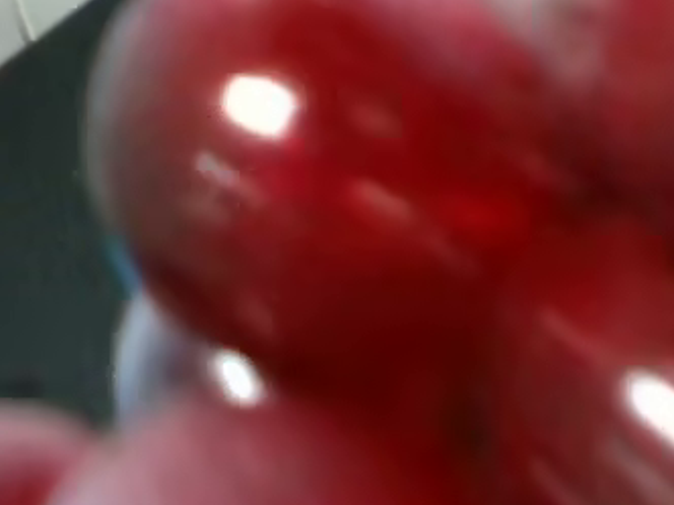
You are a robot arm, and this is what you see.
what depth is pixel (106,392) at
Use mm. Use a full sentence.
Pixel (106,392) has a depth from the camera of 435 mm.
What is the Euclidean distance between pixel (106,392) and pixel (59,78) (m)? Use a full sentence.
Measured point to point, pixel (106,392) and pixel (59,78) are 0.183 m apart.
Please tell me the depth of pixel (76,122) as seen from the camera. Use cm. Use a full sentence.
The camera is separated from pixel (76,122) by 53.8 cm.
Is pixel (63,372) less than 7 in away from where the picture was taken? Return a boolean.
False
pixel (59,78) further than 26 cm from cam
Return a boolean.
True
